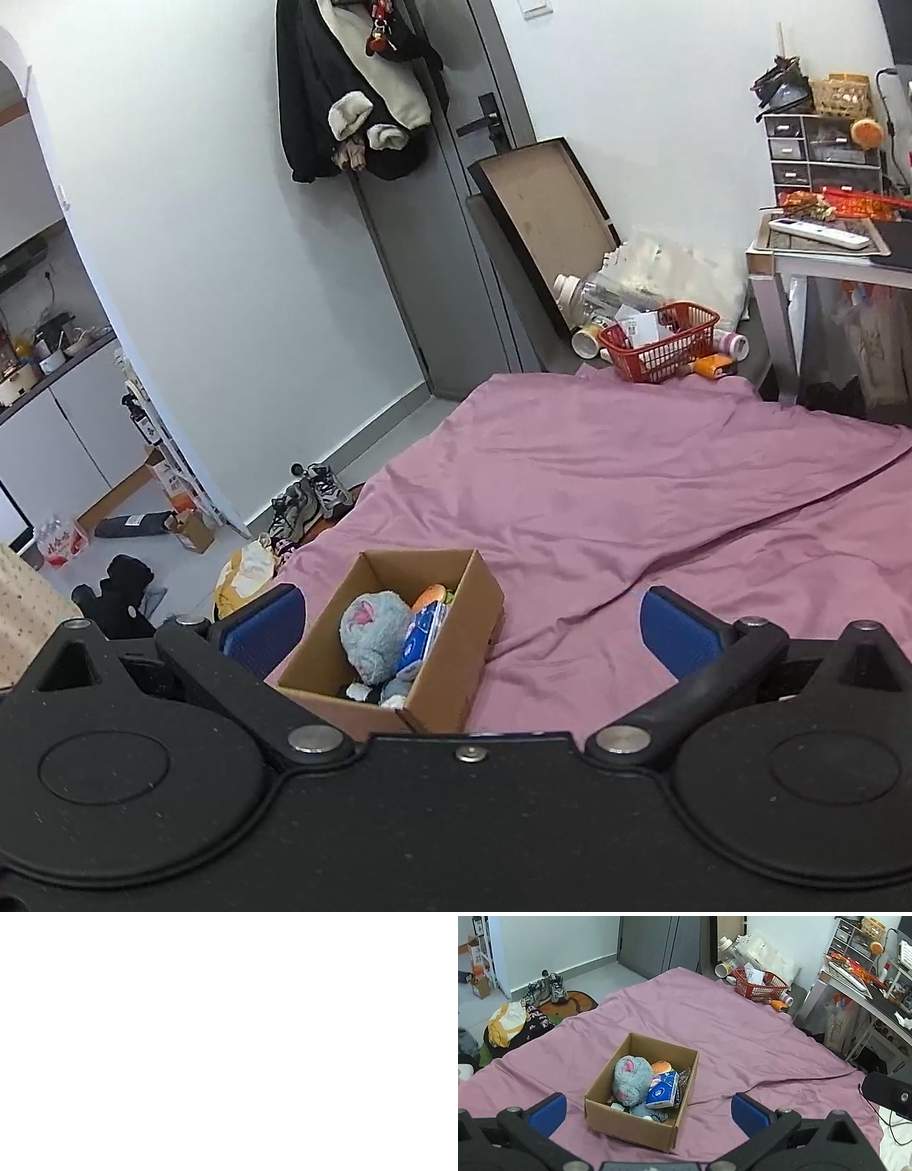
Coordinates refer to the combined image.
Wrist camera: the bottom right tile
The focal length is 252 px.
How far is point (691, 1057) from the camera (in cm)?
49.6
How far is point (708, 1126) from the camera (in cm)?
45.0
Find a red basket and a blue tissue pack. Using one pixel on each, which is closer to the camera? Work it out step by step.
Red basket: pixel (761, 989), depth ≈ 84.2 cm
Blue tissue pack: pixel (662, 1090), depth ≈ 43.3 cm
Comparison: 43.3 < 84.2
Answer: blue tissue pack
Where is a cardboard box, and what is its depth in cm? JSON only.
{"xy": [631, 1122], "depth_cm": 36.1}
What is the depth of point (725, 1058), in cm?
58.6
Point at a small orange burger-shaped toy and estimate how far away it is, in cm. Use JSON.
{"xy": [660, 1067], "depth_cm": 50.0}
